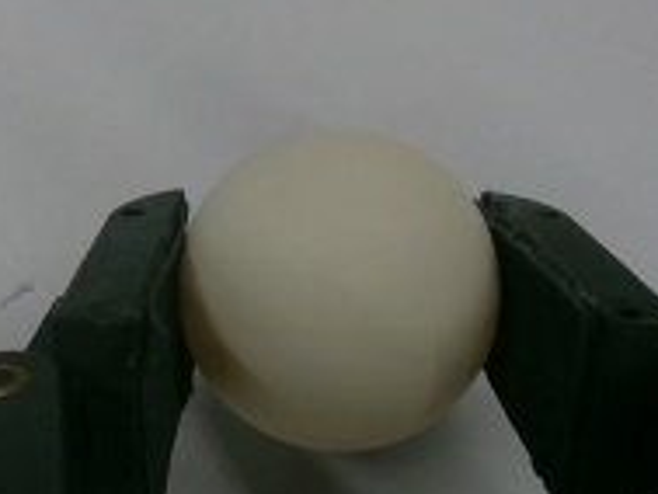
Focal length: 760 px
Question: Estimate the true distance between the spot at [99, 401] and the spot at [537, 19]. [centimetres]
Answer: Approximately 11.8cm.

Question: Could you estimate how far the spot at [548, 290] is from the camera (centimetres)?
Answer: Estimated at 8.0cm.

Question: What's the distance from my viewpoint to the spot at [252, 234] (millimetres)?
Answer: Somewhere near 80mm.

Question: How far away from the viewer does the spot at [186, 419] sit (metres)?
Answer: Estimated at 0.113m.

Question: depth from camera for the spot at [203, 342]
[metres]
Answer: Looks like 0.083m.

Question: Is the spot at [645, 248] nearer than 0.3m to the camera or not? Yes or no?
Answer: yes

